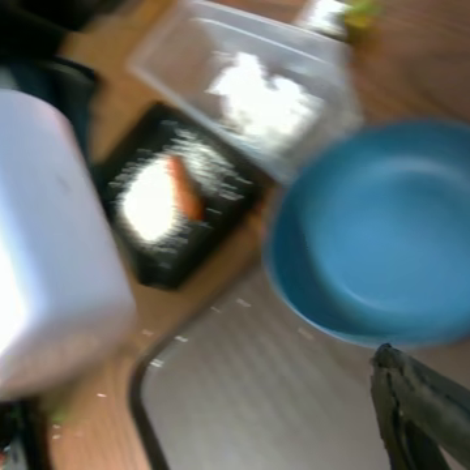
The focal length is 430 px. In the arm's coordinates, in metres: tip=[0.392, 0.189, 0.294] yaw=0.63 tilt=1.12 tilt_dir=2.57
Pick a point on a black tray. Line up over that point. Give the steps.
Black tray: at (165, 265)
Where the gripper would land: (428, 466)
Offset right in the image ≈ -0.237 m
Offset up in the image ≈ 0.232 m
Image right, in the arm's axes = (cos(yaw), sin(yaw)) = (cos(0.63), sin(0.63)) = (0.808, 0.589)
Image up, in the arm's axes = (-sin(yaw), cos(yaw)) = (-0.589, 0.808)
Move = offset right * image right + offset up * image up = -0.237 * (0.808, 0.589) + 0.232 * (-0.589, 0.808) = (-0.328, 0.048) m
New position = tip + move = (0.392, 0.189) + (-0.328, 0.048) = (0.064, 0.237) m
Length of the move = sqrt((-0.328)^2 + 0.048^2) = 0.331 m
Lined up to begin with (within 0.02 m)? 0.331 >= 0.02, so no
